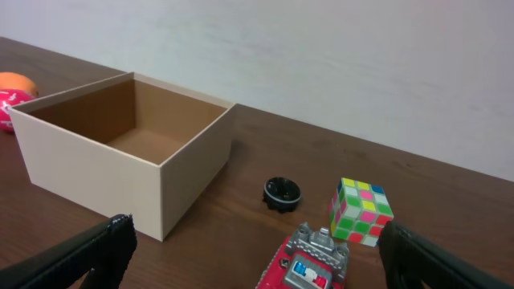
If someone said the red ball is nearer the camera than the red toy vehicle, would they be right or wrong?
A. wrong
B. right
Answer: A.
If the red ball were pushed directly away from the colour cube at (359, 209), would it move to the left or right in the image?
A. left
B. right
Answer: A.
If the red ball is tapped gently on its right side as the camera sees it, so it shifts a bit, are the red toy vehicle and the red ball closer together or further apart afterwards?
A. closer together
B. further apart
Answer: B.
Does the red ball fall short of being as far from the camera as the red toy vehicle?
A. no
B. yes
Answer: A.
